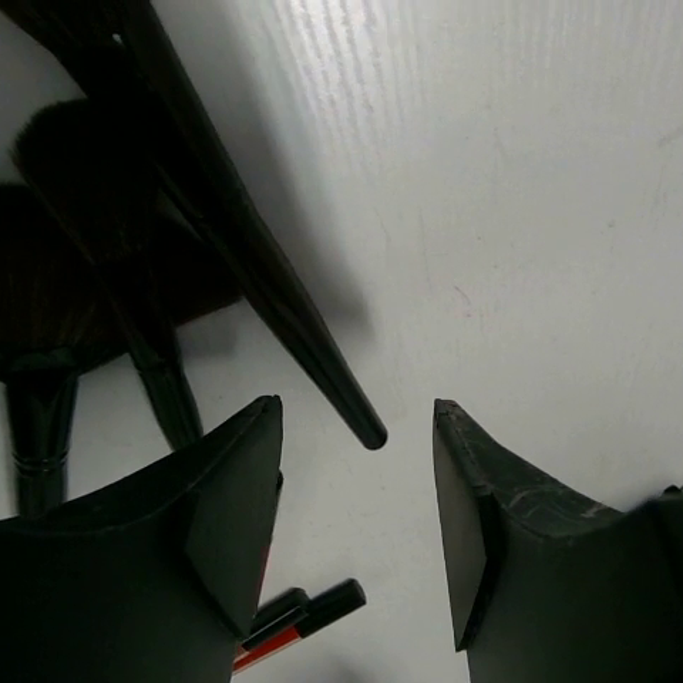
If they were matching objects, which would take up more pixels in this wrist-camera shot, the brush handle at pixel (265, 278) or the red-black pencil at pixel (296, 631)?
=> the brush handle
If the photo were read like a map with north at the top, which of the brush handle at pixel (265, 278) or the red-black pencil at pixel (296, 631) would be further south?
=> the red-black pencil
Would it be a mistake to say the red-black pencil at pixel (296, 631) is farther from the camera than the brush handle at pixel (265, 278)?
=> no
